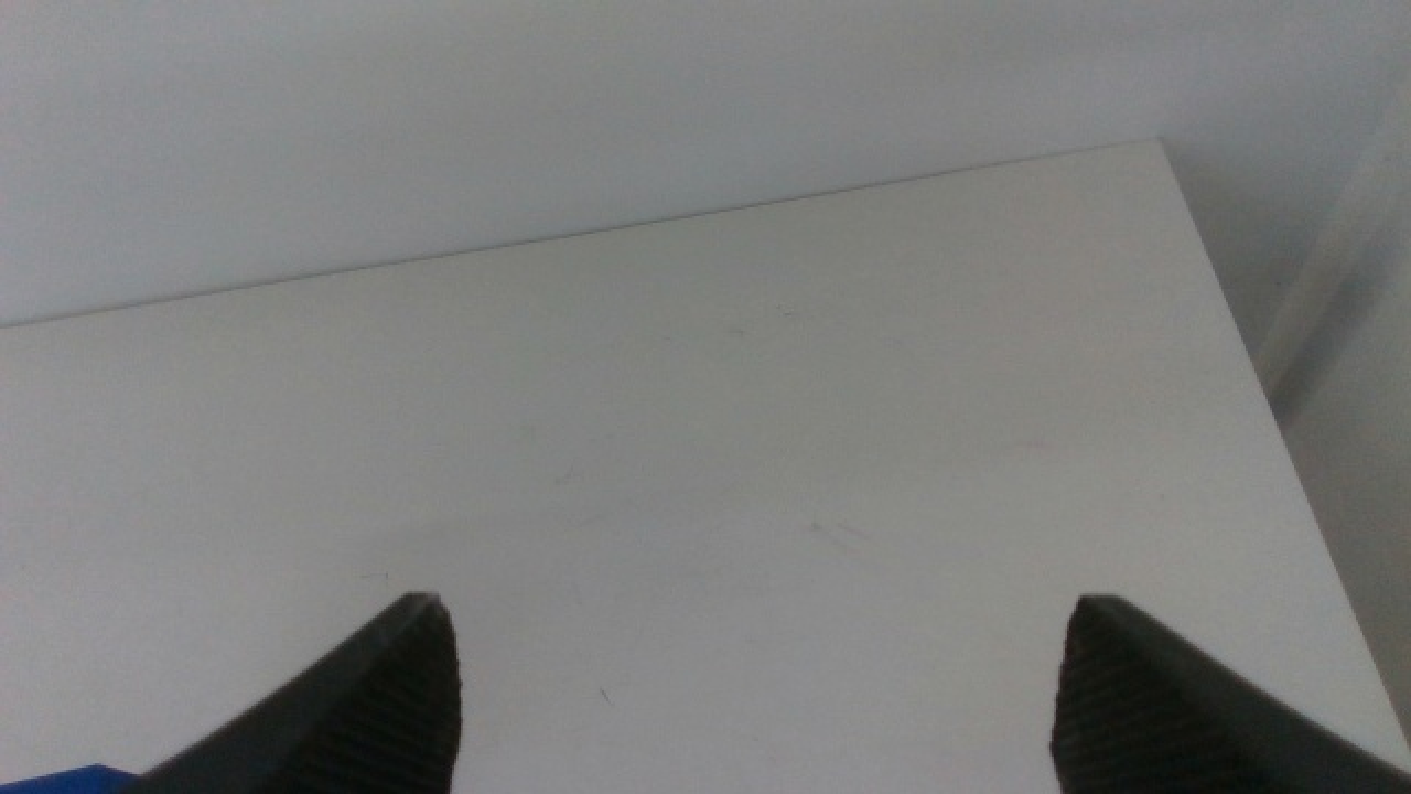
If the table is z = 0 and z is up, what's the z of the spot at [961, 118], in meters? 0.040
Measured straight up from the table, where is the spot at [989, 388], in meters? 0.000
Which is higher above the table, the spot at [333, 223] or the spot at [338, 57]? spot at [338, 57]
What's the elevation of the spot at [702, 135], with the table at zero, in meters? 0.060
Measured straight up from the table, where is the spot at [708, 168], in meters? 0.035
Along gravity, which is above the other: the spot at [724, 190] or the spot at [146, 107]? spot at [146, 107]
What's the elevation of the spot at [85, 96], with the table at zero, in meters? 0.153
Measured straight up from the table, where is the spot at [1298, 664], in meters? 0.000
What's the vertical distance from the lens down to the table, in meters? 0.456
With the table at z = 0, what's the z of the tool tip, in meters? 0.339
